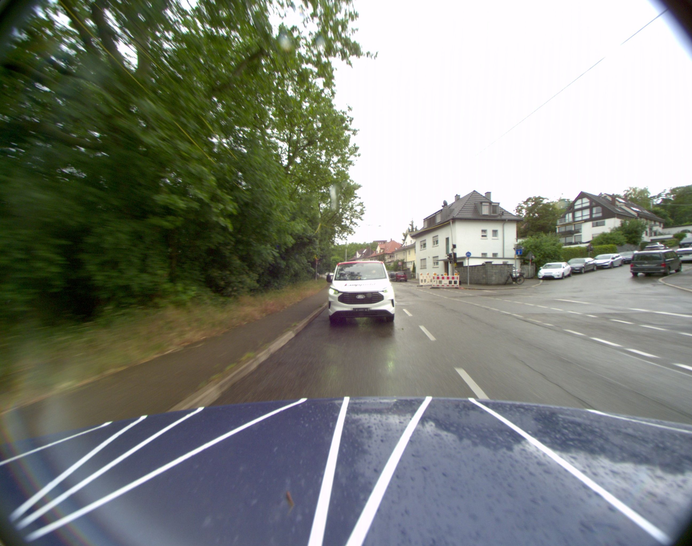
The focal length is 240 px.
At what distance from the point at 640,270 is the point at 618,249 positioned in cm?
2144

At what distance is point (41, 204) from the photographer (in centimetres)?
397

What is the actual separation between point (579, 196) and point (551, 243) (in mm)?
43500

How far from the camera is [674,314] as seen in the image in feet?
24.6

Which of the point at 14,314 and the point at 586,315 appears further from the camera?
the point at 586,315

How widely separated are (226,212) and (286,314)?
4.24 metres

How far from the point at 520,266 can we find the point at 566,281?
6.10 m

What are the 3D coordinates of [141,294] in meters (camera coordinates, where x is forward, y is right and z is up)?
(5.55, -4.70, -0.43)

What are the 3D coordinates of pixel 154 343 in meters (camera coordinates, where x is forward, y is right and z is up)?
(4.65, -3.70, -1.30)

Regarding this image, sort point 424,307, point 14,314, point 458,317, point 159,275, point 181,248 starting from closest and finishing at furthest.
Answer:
point 14,314
point 159,275
point 181,248
point 458,317
point 424,307

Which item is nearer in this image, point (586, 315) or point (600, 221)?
point (586, 315)

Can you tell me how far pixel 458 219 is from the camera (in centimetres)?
2891

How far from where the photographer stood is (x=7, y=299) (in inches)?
153

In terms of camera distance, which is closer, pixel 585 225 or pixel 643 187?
pixel 585 225

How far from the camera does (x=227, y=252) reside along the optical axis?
25.2 feet

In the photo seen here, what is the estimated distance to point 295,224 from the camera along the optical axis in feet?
33.3

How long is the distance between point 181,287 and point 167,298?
40.1 inches

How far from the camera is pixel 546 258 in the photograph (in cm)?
2544

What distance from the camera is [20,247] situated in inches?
147

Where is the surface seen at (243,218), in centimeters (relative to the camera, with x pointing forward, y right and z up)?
(710, -303, 167)

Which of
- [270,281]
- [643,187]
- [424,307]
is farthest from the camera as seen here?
[643,187]

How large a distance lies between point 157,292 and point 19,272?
207cm

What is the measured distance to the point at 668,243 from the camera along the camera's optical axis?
150ft
